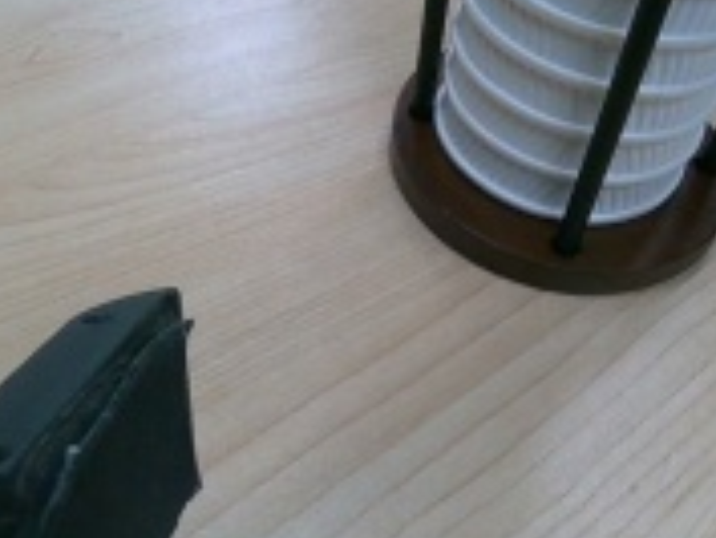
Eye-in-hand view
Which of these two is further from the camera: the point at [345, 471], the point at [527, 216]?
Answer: The point at [527, 216]
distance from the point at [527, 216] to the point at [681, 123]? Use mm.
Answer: 48mm
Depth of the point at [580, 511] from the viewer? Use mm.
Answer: 198mm
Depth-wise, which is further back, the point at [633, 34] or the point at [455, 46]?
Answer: The point at [455, 46]
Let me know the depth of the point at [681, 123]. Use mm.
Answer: 224mm
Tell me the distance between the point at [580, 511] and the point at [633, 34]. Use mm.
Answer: 107mm
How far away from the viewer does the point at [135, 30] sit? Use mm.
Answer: 296mm
